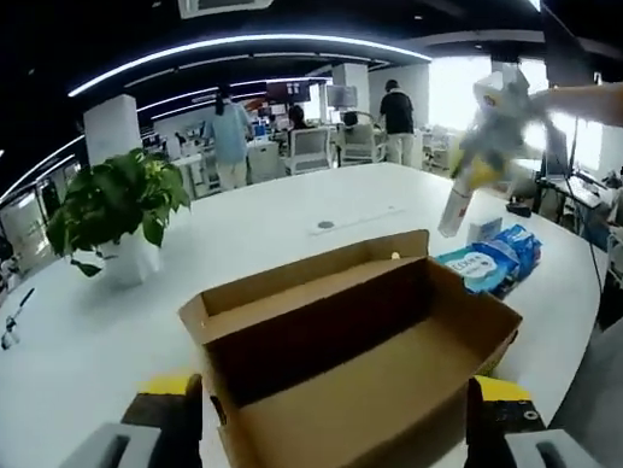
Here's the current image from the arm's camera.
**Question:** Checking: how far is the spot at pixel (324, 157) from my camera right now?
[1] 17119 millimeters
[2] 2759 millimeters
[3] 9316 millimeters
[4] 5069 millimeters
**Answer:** [2]

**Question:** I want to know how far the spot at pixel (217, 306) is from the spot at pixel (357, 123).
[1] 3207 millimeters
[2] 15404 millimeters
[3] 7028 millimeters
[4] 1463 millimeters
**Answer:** [1]

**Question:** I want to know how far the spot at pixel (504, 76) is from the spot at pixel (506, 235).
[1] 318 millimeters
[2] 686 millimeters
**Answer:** [1]

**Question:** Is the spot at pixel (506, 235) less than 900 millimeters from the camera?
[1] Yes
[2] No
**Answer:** [1]

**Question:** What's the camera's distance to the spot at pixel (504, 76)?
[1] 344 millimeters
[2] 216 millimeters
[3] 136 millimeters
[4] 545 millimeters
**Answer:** [2]

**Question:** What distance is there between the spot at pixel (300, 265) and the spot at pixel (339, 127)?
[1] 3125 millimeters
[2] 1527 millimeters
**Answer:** [1]

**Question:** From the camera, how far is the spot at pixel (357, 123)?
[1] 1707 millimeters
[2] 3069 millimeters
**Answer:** [2]

